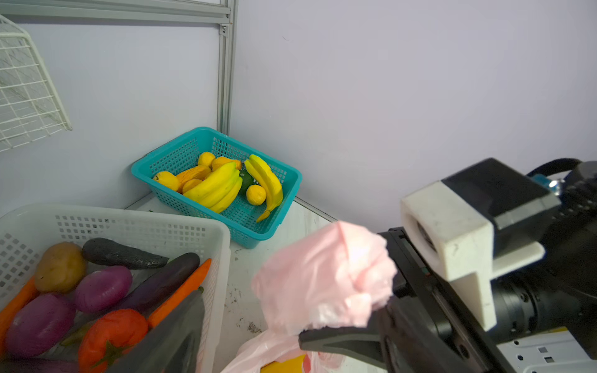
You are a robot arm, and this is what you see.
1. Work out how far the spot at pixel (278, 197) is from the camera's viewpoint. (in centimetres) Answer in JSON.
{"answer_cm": 60.3}
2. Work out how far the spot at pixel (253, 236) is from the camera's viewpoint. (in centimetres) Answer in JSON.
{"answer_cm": 42.6}
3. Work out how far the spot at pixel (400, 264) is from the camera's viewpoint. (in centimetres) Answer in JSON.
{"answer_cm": 15.0}
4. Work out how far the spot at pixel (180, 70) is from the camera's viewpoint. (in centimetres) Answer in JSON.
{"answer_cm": 50.0}
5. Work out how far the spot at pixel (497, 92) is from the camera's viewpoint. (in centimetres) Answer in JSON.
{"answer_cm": 40.9}
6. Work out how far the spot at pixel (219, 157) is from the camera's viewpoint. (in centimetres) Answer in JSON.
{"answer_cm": 63.4}
